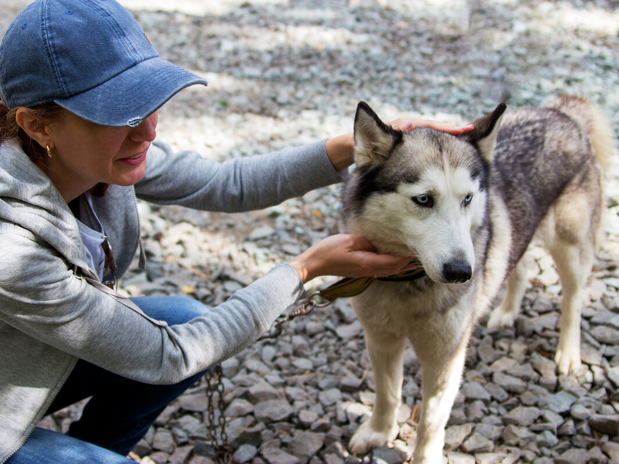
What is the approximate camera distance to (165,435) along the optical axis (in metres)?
2.47

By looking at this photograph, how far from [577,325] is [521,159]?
1002mm

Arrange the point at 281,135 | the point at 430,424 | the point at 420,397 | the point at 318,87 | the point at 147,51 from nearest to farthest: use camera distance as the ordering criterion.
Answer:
1. the point at 147,51
2. the point at 430,424
3. the point at 420,397
4. the point at 281,135
5. the point at 318,87

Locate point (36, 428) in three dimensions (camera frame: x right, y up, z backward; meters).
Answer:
(-0.88, -0.64, -1.68)

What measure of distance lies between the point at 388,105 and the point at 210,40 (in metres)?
2.92

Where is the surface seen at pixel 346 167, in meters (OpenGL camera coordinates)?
(0.16, 0.28, -2.26)

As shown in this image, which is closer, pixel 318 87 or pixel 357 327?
pixel 357 327

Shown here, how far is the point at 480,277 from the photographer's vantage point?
7.13ft

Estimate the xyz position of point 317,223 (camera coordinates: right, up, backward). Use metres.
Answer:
(0.06, 0.07, -3.96)

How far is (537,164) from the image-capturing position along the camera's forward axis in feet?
8.62

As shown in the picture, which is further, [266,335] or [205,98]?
[205,98]

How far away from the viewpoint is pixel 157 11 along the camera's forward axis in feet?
25.7

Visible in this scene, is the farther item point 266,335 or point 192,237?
point 192,237

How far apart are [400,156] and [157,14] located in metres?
7.04

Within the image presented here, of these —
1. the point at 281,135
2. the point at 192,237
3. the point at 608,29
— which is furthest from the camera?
the point at 608,29

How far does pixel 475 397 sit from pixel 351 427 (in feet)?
2.12

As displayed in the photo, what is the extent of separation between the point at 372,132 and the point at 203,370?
1064 mm

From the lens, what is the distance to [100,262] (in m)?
1.89

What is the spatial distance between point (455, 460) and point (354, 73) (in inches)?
189

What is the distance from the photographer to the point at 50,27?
4.50ft

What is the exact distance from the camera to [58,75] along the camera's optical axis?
138cm

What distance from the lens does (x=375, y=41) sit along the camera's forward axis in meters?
6.96

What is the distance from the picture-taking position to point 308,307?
8.18ft
